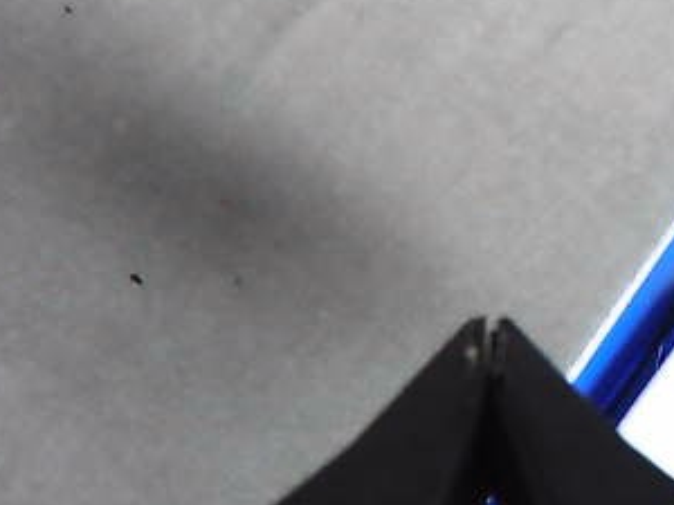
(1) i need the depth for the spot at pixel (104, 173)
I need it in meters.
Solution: About 0.418 meters.
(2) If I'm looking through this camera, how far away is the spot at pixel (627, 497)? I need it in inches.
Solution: Approximately 3.4 inches.
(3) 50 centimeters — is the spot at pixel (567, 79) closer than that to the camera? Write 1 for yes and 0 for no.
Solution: 1
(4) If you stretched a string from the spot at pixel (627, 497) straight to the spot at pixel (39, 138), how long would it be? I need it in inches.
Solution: approx 14.7 inches
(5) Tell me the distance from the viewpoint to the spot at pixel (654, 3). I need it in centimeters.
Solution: Around 39.8 centimeters.
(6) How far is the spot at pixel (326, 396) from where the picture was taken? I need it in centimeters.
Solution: 38.4 centimeters.
